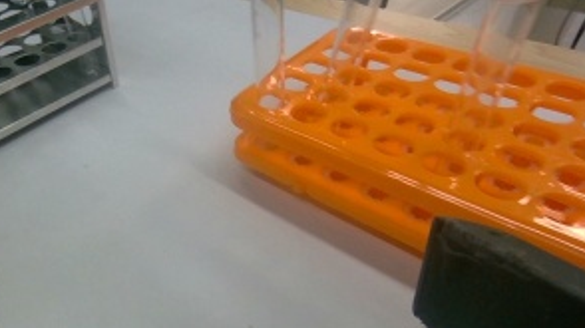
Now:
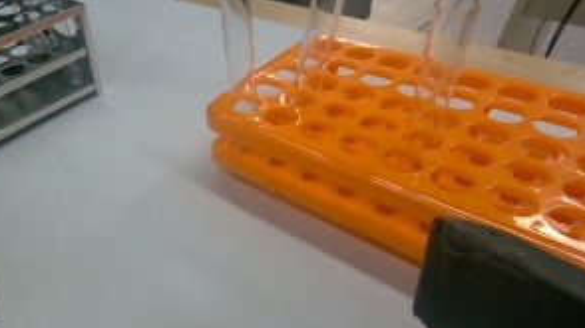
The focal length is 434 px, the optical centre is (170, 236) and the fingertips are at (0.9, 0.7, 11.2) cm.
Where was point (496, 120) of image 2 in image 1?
[544, 120]
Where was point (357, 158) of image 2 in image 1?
[390, 158]
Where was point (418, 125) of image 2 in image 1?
[459, 125]
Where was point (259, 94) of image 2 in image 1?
[287, 88]
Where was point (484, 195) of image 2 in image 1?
[529, 201]
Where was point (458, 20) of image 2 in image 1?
[509, 12]
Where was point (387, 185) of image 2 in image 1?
[424, 189]
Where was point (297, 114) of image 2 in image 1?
[326, 110]
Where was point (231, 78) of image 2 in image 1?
[258, 71]
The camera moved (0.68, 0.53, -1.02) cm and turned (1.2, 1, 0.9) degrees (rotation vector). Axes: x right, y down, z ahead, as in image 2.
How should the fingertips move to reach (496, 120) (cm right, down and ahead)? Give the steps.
Match in image 1: (544, 120)
Lens distortion: small
With the camera's turn undone = (544, 120) rotated by (-1.2, -1, -0.9) degrees = (527, 126)
Disparity in x = 527 - 496 = 31 px
Pixels from centre = 527 - 170 = 357 px
Depth = (focal length * move right - pixels from centre * move ahead) / disparity = (434 * 0.68 - 357 * (-1.02)) / 31 = (295.12 - (-364.14)) / 31 = 659.26 / 31 = 21.3 cm
Right of the camera ~ 16.2 cm
Down from the camera ~ -5.8 cm
From the fingertips = (right, down, depth) - fingertips = (16.2, -5.8, 21.3) - (0.9, 0.7, 11.2) = (15.3, -6.5, 10.1) cm
Between the fingers? no
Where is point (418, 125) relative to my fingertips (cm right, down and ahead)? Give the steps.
Match in image 1: (459, 125)
Lens distortion: small
With the camera's turn undone = (459, 125) rotated by (-1.2, -1, -0.9) degrees = (445, 131)
Disparity in x = 445 - 418 = 27 px
Pixels from centre = 445 - 170 = 275 px
Depth = (focal length * move right - pixels from centre * move ahead) / disparity = (434 * 0.68 - 275 * (-1.02)) / 27 = (295.12 - (-280.5)) / 27 = 575.62 / 27 = 21.3 cm
Right of the camera = (x - centre x) * depth / focal length = (418 - 170) * 21.3 / 434 = 12.2 cm
Down from the camera = (y - centre y) * depth / focal length = (125 - 236) * 21.3 / 434 = -5.4 cm
From the fingertips = (right, down, depth) - fingertips = (12.2, -5.4, 21.3) - (0.9, 0.7, 11.2) = (11.3, -6.1, 10.1) cm
Between the fingers? no
